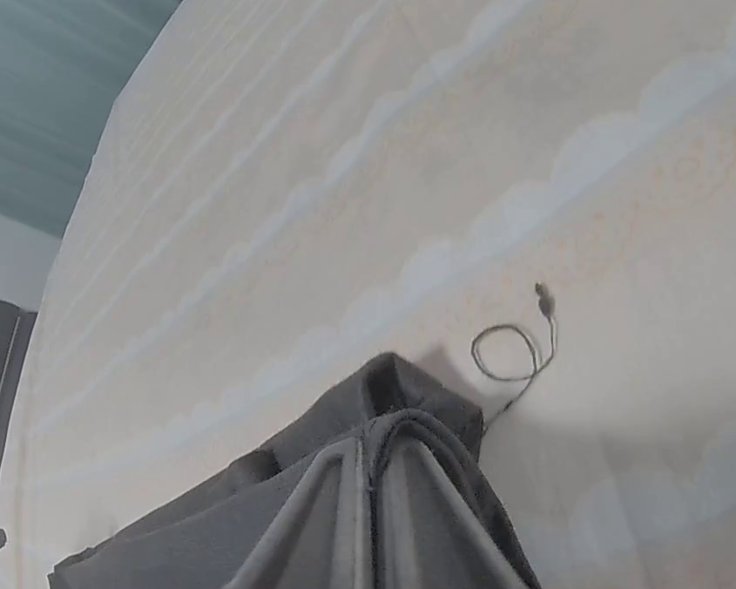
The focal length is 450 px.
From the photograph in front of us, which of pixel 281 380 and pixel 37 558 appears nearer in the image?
pixel 281 380

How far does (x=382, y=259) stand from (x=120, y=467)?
0.244m

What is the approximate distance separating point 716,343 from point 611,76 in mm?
75

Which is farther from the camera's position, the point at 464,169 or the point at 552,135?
the point at 464,169

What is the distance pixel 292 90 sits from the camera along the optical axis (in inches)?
9.80

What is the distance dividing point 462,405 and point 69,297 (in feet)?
2.262

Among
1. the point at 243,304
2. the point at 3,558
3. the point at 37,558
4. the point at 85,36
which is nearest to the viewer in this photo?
the point at 243,304

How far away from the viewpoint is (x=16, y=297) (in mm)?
1983

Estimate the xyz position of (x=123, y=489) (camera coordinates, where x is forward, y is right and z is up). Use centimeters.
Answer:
(26.2, -15.3, -12.9)

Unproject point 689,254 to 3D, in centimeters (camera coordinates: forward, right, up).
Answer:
(8.5, 6.9, 0.6)

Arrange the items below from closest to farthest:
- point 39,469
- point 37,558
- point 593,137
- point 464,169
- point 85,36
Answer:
point 593,137
point 464,169
point 37,558
point 39,469
point 85,36

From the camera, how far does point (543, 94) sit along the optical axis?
0.121 meters

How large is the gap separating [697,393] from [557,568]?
1.85 inches

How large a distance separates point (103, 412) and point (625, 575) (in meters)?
0.364

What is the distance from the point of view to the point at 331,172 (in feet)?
0.628

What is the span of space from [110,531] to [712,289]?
34.4 centimetres

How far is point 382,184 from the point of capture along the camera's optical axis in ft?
0.538

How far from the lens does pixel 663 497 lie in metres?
0.078

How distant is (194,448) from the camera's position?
0.687 ft

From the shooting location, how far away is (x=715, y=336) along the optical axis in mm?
78

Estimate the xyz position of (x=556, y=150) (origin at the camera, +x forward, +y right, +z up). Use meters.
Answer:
(0.114, 0.052, 0.038)

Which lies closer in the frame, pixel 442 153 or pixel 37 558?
pixel 442 153

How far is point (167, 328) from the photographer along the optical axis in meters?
0.277
